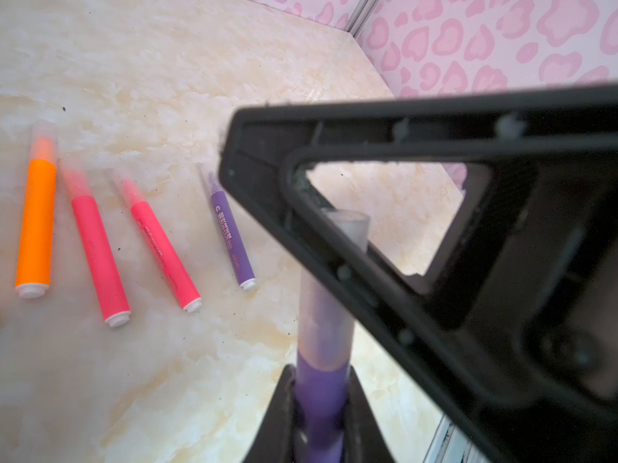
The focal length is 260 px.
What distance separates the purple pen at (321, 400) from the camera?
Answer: 69 mm
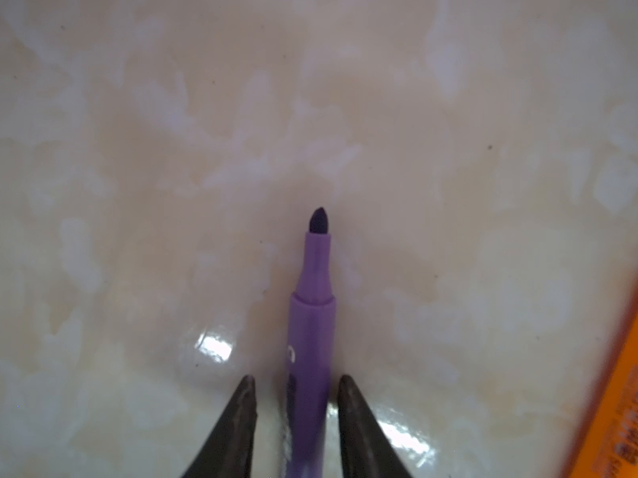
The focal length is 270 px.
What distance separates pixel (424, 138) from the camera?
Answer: 88 mm
